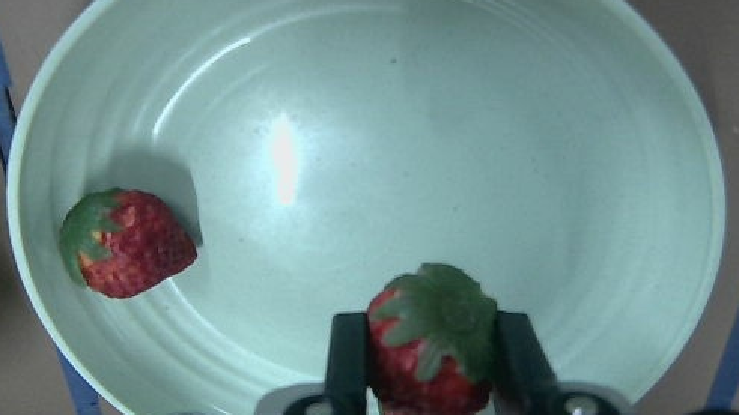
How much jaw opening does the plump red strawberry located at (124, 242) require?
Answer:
1.2 inches
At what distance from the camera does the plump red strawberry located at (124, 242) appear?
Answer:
7.6 inches
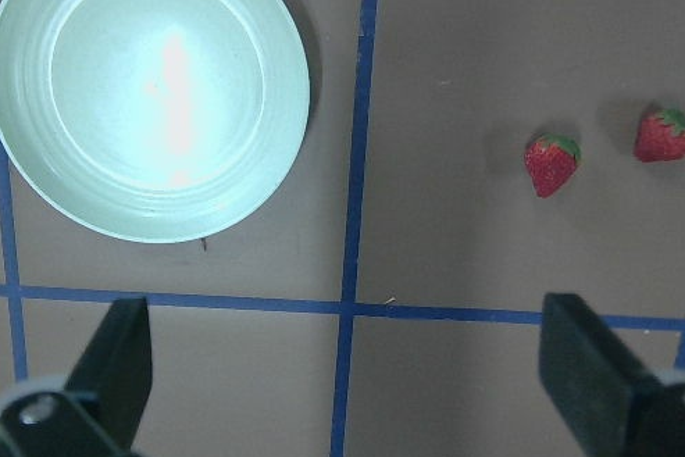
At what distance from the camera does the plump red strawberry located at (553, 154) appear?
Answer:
15.5 inches
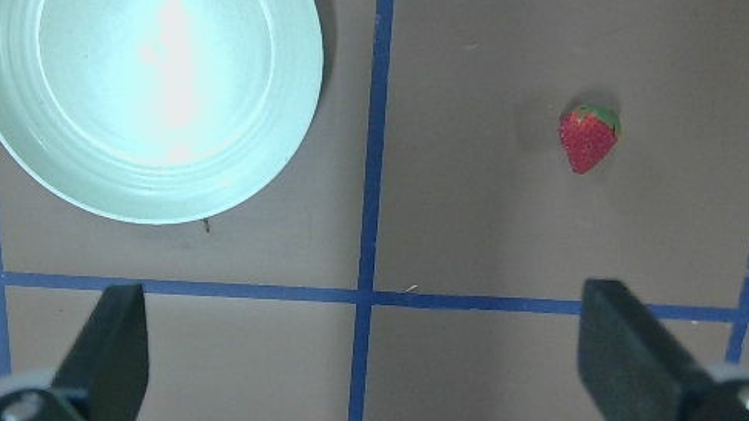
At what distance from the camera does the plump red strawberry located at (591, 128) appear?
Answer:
15.6 inches
